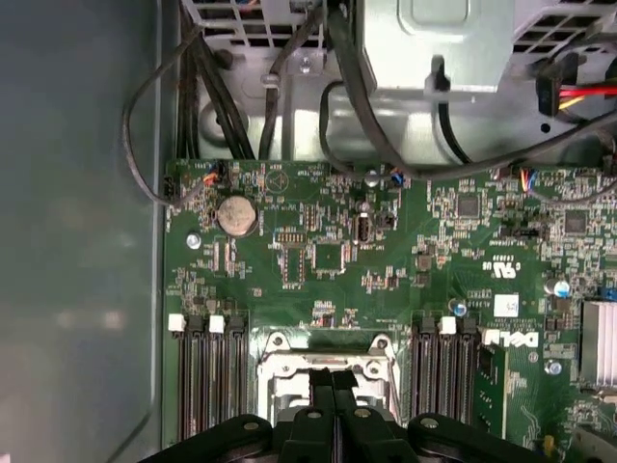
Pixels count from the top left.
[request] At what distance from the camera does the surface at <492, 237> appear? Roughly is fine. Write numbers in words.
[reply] twenty centimetres
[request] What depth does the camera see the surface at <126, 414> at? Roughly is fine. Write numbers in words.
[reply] seventeen centimetres
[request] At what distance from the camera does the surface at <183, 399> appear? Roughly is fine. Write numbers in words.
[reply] twenty centimetres
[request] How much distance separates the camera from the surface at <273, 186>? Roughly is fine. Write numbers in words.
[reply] twenty centimetres
